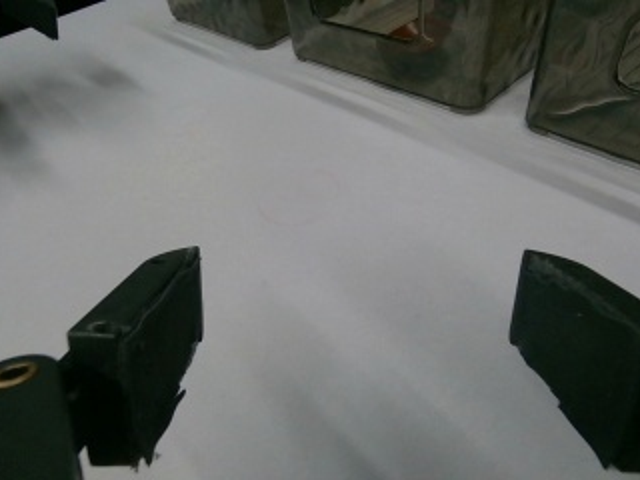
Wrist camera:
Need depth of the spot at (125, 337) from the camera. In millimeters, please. 62 mm
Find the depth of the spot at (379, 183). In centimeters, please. 20.3 cm
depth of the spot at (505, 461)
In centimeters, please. 11.7 cm
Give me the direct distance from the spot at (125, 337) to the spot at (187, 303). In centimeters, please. 2.3 cm
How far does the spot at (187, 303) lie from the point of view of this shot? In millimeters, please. 84 mm
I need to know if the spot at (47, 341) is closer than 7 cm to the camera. no
